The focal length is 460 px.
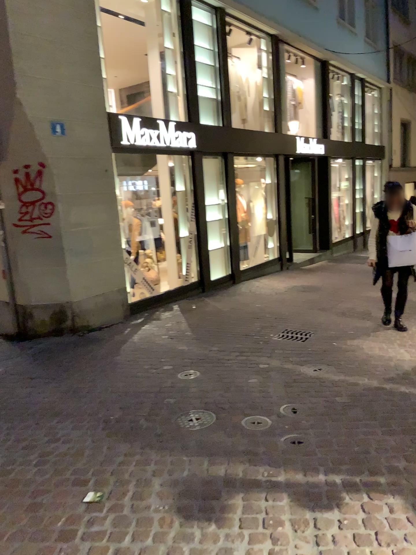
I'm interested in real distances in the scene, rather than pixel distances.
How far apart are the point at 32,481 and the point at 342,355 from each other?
294cm

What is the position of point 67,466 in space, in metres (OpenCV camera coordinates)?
(-0.82, 1.14, 2.71)

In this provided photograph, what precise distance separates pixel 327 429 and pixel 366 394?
2.10 ft

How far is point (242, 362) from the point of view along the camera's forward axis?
4453 millimetres

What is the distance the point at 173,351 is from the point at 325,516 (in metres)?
2.90

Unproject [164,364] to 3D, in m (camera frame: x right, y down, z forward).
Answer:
(-0.41, 0.90, 4.47)

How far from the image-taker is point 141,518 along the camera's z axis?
7.25ft

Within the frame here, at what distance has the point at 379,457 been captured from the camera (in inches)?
102

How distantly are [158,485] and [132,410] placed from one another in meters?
1.04

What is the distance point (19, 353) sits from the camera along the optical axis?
4934mm

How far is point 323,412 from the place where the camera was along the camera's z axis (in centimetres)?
324

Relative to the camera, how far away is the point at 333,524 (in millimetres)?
2078

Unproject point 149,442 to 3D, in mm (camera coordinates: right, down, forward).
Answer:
(-368, 1091, 2947)

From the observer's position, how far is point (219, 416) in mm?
3279

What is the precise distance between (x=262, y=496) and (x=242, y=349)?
8.39 feet

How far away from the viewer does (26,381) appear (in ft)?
13.5

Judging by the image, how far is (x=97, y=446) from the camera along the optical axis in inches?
115
